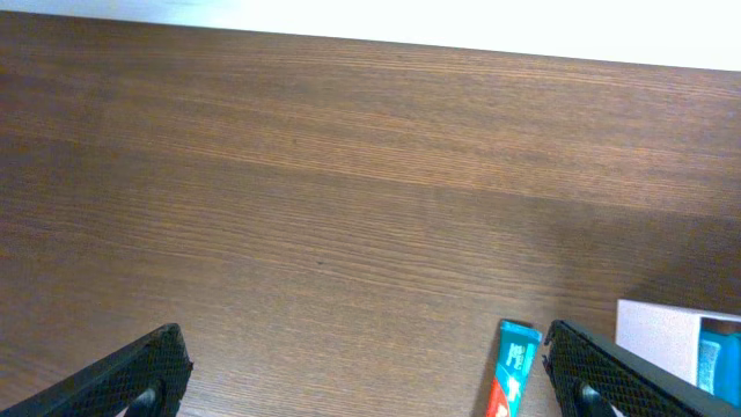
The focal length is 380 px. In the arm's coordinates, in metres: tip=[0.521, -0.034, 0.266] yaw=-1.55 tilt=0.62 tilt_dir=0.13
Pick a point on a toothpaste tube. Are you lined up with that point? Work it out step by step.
Toothpaste tube: at (521, 337)
Going straight down, the gripper lands at: (390, 289)
Offset right in the image ~ 0.119 m
Offset up in the image ~ -0.040 m
Image right, in the arm's axes = (cos(yaw), sin(yaw)) = (cos(-1.55), sin(-1.55)) = (0.021, -1.000)
Image up, in the arm's axes = (-sin(yaw), cos(yaw)) = (1.000, 0.021)
Move = offset right * image right + offset up * image up = 0.119 * (0.021, -1.000) + (-0.040) * (1.000, 0.021) = (-0.038, -0.120) m
New position = tip + move = (0.521, -0.034) + (-0.038, -0.120) = (0.483, -0.154) m
Distance to move = sqrt((-0.038)**2 + (-0.120)**2) = 0.126 m
Lined up (within 0.02 m)? 0.126 >= 0.02, so no
